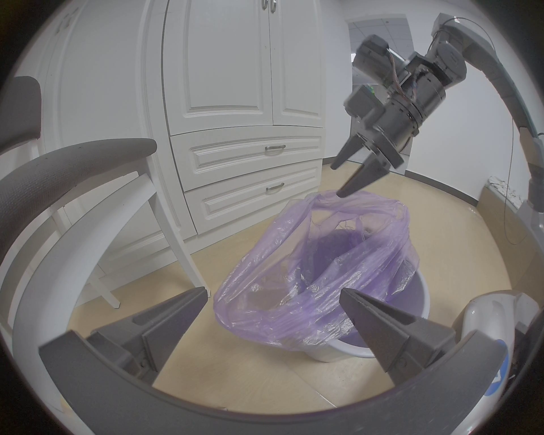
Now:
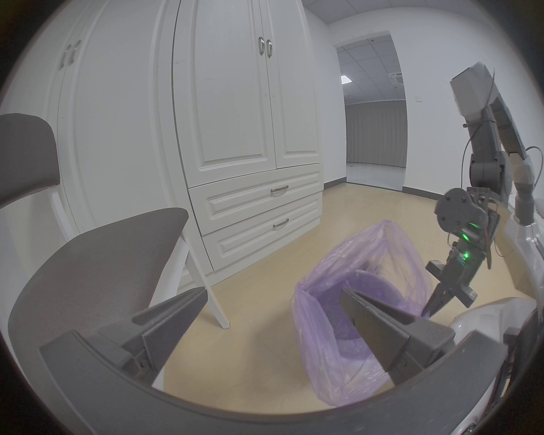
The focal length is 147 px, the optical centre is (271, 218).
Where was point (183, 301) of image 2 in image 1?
on the gripper
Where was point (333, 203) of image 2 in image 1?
[332, 177]
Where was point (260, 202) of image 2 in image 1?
[253, 160]
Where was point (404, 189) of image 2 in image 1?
[406, 173]
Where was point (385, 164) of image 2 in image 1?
hidden
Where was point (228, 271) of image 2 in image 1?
[214, 235]
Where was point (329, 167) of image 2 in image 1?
[330, 141]
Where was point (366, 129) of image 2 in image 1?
hidden
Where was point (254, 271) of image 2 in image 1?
[243, 237]
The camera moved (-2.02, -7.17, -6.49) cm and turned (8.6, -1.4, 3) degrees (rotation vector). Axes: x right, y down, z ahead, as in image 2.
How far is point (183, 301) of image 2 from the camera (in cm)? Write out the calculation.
Match in image 1: it moves with the camera, so can't triangulate
Estimated depth ≈ 6.6 cm
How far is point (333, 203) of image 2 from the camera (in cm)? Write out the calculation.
Match in image 1: (332, 177)
Lens distortion: small
With the camera's turn undone = (332, 177) rotated by (-8.6, 1.4, -3) degrees = (333, 197)
Disparity in y = 197 - 203 = -6 px, too small to triangulate
Estimated depth ≈ 146.6 cm
